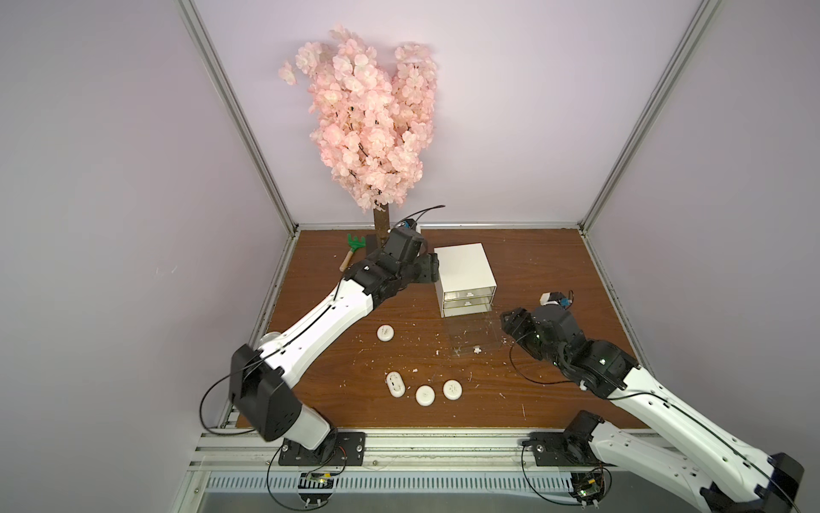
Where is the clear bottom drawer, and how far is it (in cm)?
(467, 335), 93.9 cm
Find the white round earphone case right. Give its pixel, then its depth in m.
(452, 387), 0.820 m
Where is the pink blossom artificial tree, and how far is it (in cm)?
(373, 127), 66.6 cm
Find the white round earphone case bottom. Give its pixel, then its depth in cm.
(425, 395), 81.2 cm
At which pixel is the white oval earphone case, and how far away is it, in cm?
(396, 384), 83.0 cm
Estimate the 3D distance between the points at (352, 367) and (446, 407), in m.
0.282
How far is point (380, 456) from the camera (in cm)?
74.4
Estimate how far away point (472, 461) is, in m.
0.739
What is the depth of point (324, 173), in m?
0.812
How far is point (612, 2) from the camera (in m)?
1.045
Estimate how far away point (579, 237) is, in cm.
120.7
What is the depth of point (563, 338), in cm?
53.4
